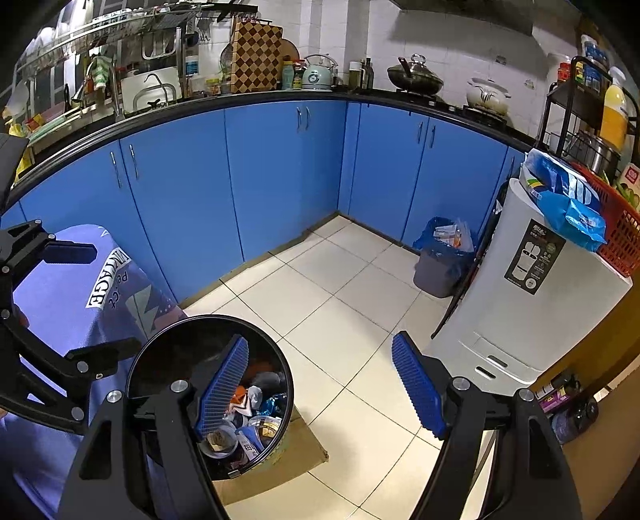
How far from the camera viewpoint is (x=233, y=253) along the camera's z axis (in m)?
1.020

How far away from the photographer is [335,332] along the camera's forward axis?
90.2cm

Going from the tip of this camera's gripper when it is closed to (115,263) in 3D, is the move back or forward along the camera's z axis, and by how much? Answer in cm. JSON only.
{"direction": "forward", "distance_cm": 15.5}

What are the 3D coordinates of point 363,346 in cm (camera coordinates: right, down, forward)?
(15.9, 27.5, 86.1)

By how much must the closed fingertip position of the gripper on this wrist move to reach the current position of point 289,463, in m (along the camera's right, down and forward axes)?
(-0.053, 0.280, 0.181)

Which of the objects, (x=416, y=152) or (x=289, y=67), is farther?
(x=289, y=67)

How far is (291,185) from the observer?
1.080 metres

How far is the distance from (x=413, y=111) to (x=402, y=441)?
4.198 ft

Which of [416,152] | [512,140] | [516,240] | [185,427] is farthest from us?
[416,152]

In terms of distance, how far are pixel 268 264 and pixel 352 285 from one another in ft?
1.350

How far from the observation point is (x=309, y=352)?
83.2cm

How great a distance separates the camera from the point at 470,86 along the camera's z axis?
2.598ft

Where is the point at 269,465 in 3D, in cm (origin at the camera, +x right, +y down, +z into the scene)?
(-8.0, 30.7, 29.3)

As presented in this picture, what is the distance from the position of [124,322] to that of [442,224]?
116.7 centimetres

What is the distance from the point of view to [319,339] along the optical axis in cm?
87.6

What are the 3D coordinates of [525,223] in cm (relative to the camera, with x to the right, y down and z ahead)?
(34.3, -7.9, 29.9)

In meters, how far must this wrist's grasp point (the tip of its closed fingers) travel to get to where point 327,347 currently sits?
0.762

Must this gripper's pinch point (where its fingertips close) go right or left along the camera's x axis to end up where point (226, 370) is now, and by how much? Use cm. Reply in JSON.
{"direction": "left", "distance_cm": 3.9}

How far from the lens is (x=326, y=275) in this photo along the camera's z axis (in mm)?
1138

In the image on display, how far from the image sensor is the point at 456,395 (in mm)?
66

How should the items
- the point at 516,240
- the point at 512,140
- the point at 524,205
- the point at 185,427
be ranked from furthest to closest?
the point at 512,140 > the point at 516,240 > the point at 524,205 > the point at 185,427

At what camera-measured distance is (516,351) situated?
405 mm

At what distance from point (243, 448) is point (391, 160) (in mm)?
1235

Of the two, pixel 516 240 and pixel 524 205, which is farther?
pixel 516 240

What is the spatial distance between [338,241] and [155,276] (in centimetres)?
92.9

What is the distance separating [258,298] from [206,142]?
0.648 m

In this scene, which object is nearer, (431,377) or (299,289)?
(431,377)
